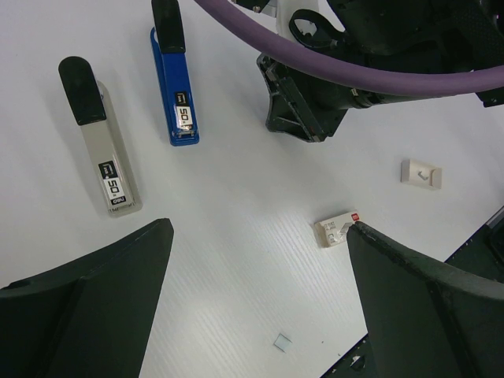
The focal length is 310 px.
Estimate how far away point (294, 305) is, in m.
0.337
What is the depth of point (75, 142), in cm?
31.6
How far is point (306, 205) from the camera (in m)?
0.366
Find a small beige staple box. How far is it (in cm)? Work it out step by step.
Position in the image: (331, 230)
Opposite edges: (335, 216), (343, 242)
Size in the image = √((343 − 335)² + (242 − 216)²) = 27 px
Physical size ≈ 3.0 cm
Distance = focal length × physical size ÷ size in the image = 310 × 3.0 ÷ 27 = 34.4 cm
